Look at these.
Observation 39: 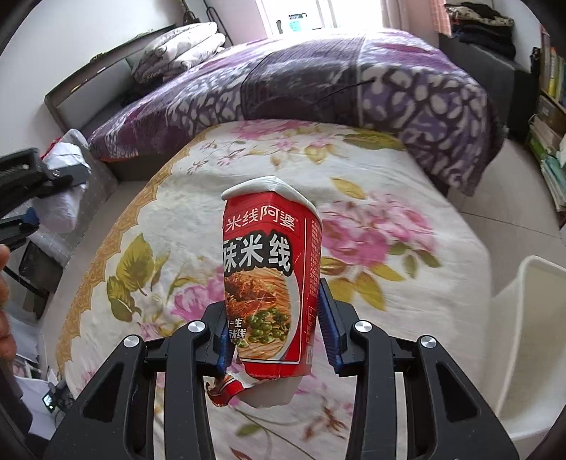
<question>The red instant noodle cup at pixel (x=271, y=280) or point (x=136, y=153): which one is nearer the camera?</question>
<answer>the red instant noodle cup at pixel (x=271, y=280)</answer>
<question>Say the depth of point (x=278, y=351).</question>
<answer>2.9 inches</answer>
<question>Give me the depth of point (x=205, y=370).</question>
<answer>2.5 inches</answer>
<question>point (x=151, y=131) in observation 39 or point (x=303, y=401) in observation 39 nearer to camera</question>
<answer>point (x=303, y=401) in observation 39</answer>
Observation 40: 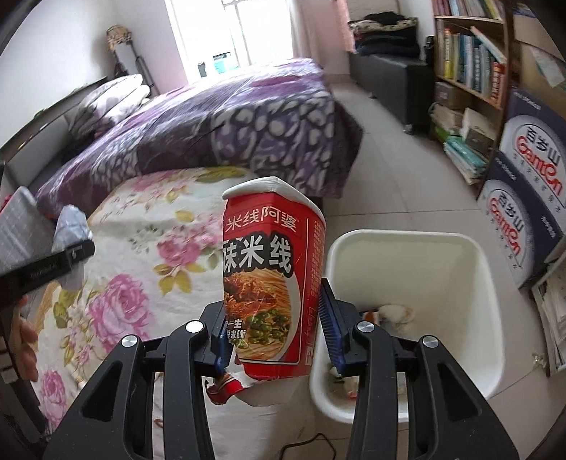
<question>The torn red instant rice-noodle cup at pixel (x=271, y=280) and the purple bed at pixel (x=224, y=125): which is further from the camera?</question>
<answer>the purple bed</answer>
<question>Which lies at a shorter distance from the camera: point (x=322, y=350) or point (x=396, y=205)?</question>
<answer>point (x=322, y=350)</answer>
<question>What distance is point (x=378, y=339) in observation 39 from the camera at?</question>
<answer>2.7 inches</answer>
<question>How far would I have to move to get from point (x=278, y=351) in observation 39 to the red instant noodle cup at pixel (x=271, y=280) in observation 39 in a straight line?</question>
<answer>1.1 inches</answer>
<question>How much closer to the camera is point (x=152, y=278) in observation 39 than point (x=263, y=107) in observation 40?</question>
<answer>7.1 inches</answer>
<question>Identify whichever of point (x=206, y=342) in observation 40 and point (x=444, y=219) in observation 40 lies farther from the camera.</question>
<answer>point (x=444, y=219) in observation 40</answer>
